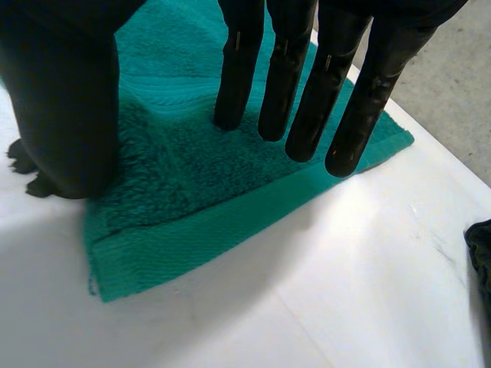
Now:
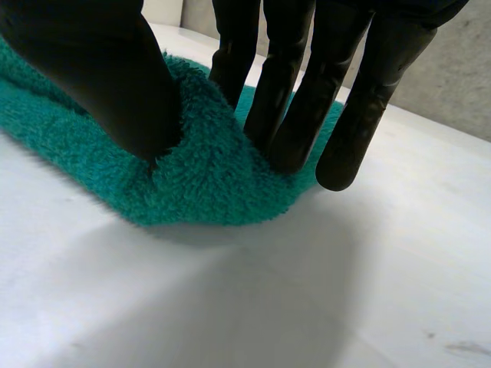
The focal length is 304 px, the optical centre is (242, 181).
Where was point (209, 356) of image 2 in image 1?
out of view
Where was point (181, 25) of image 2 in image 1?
out of view
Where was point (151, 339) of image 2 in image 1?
out of view
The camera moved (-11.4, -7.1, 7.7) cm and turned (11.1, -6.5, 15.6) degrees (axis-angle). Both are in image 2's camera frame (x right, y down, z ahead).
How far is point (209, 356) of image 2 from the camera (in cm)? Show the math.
Same point in image 1: out of view, so can't triangulate
Estimated depth: about 8.5 cm
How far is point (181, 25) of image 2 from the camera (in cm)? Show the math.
Same point in image 1: out of view, so can't triangulate
Estimated depth: about 86.4 cm
